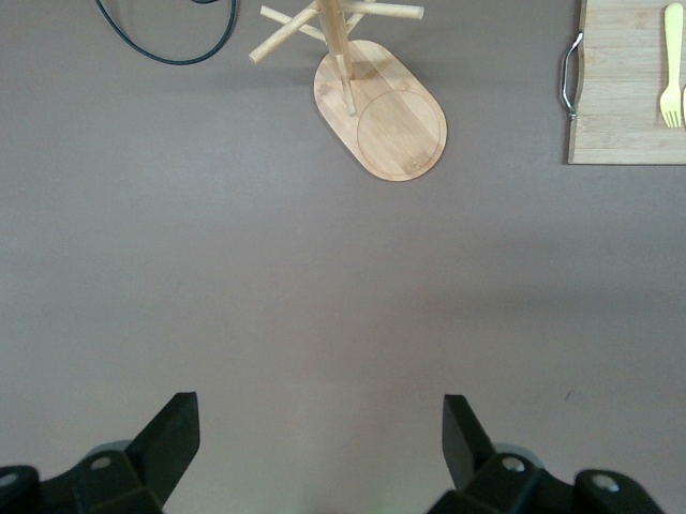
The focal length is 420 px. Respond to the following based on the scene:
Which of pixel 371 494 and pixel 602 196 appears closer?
pixel 602 196

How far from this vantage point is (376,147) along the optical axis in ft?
1.982

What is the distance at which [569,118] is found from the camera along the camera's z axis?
592 millimetres

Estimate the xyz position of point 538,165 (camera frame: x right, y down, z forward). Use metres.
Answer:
(0.281, -0.141, 0.605)

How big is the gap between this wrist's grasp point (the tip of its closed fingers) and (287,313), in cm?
50.1

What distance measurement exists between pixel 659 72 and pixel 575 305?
342 mm

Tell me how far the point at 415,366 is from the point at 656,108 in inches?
19.83

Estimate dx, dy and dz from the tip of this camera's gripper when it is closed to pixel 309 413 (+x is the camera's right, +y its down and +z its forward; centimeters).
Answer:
(-5.1, 18.9, 51.8)

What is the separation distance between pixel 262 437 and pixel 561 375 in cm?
49.5

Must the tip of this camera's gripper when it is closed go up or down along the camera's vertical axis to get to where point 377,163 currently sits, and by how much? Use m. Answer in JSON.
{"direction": "up", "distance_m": 0.206}

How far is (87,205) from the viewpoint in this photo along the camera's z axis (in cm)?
64.8

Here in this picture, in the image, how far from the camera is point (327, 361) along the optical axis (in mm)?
667

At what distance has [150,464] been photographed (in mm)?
116

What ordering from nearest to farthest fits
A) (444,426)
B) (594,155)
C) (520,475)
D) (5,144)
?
(520,475), (444,426), (594,155), (5,144)

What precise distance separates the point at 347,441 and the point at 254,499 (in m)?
0.198

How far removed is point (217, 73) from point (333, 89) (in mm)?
176

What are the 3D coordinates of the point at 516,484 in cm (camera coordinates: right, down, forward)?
(4.0, 5.2, 9.7)

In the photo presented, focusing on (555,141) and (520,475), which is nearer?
(520,475)

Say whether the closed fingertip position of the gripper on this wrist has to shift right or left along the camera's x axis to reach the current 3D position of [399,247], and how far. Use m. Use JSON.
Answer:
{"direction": "right", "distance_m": 0.091}

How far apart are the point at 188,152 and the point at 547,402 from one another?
68.4 cm

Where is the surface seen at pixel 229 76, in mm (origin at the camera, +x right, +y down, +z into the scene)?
(-172, -273, 609)

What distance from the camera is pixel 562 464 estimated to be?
26.51 inches

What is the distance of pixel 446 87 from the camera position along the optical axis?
1.953 ft

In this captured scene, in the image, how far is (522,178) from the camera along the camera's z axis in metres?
0.609

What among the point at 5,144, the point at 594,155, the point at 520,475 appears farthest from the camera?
the point at 5,144

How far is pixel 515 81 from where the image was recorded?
589 mm
